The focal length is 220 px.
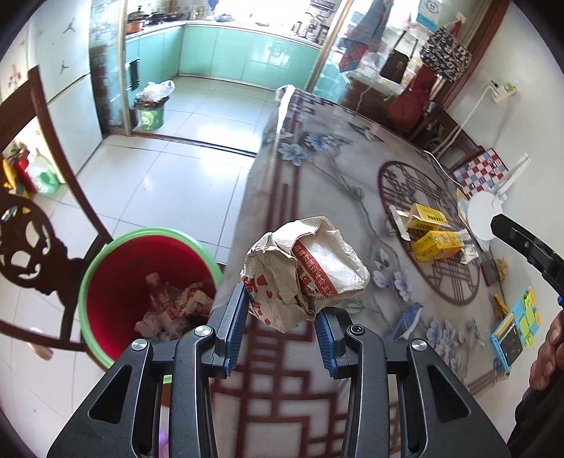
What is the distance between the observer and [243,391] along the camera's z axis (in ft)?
0.565

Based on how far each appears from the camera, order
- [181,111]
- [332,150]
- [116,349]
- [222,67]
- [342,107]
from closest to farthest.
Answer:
[116,349], [332,150], [342,107], [181,111], [222,67]

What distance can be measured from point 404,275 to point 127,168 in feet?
4.940

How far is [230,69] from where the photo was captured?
1.957m

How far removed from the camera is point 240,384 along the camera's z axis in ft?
0.576

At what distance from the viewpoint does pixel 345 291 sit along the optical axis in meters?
0.089

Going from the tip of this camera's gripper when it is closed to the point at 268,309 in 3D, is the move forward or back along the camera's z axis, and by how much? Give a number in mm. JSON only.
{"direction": "back", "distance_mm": 25}

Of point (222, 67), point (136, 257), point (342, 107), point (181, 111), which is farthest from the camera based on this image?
point (222, 67)

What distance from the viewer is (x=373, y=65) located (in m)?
0.808

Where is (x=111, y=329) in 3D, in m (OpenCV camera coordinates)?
(-0.285, 0.169, 0.260)

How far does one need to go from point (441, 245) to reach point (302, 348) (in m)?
0.293

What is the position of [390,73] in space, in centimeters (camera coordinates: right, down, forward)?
(57.8, -81.6, 78.1)

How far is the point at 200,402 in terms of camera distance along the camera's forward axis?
0.044 metres

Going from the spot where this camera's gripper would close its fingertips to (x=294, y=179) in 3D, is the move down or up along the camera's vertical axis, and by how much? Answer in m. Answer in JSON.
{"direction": "up", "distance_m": 0.119}

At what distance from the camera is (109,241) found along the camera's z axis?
45.8 cm

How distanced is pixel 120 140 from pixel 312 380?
180.9 cm

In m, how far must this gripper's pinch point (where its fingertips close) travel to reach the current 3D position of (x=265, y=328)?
0.111

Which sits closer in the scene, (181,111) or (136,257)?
(136,257)

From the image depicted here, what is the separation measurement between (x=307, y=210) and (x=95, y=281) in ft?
1.190

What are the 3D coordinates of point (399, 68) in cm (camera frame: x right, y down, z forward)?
(61.9, -83.0, 73.3)

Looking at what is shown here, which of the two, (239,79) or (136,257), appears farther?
(239,79)

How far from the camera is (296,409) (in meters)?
0.173

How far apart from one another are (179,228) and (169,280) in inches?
26.58

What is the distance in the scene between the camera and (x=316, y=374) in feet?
0.657

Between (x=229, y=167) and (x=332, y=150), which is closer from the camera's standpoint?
(x=332, y=150)

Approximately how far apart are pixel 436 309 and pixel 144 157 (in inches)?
63.33

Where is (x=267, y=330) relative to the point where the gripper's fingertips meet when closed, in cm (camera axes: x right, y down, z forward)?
(-1.2, 7.2, 8.5)
